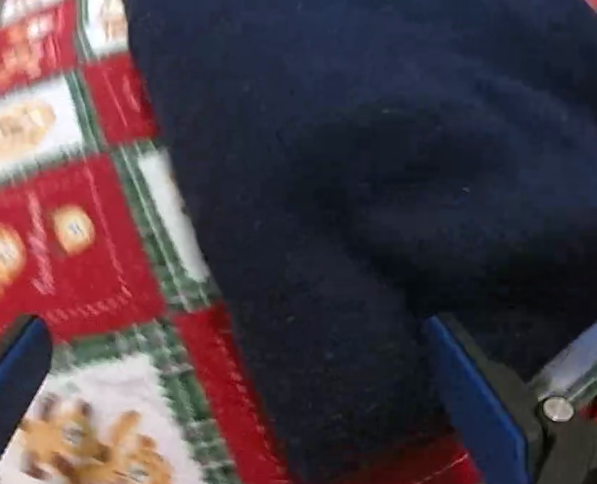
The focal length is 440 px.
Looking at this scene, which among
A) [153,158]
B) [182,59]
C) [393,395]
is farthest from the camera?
[153,158]

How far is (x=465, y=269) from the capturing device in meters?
0.113

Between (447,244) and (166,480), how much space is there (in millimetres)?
108

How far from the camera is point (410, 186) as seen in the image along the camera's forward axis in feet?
0.397

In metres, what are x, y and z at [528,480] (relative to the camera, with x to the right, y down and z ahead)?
(0.040, 0.041, 0.060)

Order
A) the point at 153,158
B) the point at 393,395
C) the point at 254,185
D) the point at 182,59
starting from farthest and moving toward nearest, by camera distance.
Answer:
the point at 153,158, the point at 182,59, the point at 254,185, the point at 393,395

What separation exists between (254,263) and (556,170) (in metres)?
0.102

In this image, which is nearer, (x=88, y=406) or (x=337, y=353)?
(x=337, y=353)

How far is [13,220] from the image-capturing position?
176 millimetres

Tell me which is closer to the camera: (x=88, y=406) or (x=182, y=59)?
(x=88, y=406)

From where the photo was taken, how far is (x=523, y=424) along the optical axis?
69mm

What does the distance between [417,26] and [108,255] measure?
0.156 metres

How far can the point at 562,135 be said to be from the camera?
0.446ft

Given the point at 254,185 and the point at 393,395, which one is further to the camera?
the point at 254,185

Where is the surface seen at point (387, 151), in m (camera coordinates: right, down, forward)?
(0.026, -0.025, 0.122)

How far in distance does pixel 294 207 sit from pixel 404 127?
0.131 ft

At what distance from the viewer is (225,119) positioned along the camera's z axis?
0.448 feet

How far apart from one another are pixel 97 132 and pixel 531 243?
0.674ft

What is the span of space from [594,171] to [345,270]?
9.8cm

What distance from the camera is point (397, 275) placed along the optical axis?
0.115m

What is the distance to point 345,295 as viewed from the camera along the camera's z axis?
0.113 m

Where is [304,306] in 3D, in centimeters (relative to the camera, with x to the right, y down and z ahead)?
(0.2, 1.7, 11.3)

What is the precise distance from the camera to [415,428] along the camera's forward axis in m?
0.108
